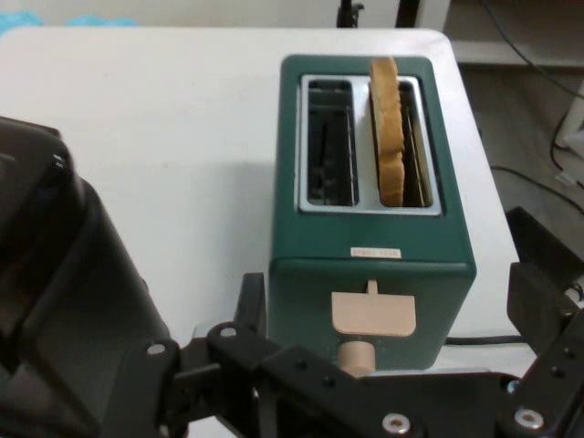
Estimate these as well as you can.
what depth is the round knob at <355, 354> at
Around 15.4 inches
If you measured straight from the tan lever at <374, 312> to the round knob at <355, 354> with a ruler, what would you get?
Around 3.1 inches
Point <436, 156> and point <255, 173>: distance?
Around 9.6 inches
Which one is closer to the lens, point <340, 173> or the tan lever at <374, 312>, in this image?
The tan lever at <374, 312>
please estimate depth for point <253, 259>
Around 20.4 inches
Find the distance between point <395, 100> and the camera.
Around 13.9 inches
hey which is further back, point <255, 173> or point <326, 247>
Point <255, 173>
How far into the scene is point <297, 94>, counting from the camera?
Around 17.1 inches
